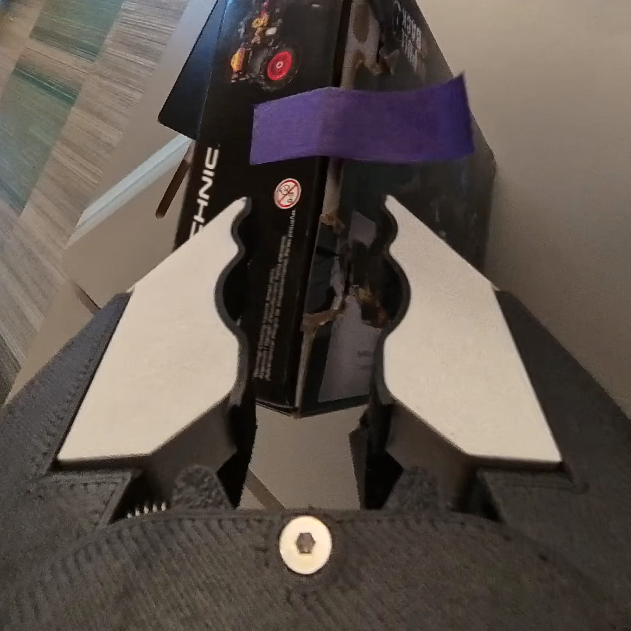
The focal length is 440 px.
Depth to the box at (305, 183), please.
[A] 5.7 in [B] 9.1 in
[A]
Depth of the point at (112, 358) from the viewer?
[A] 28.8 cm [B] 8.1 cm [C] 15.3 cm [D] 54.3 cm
[B]
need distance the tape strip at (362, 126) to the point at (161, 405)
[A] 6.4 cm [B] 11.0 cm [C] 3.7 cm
[B]
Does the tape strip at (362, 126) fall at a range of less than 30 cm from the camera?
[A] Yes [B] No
[A]
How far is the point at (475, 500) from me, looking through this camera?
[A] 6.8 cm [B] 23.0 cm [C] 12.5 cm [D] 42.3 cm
[A]
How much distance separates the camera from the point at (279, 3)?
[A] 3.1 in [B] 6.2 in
[B]
